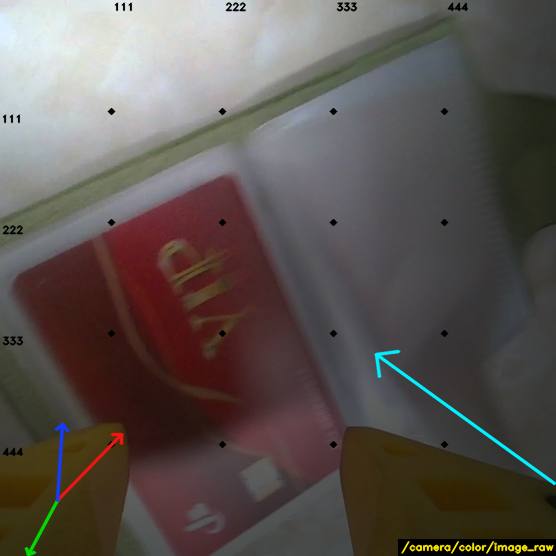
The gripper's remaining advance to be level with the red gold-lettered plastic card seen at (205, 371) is 2.8 cm.
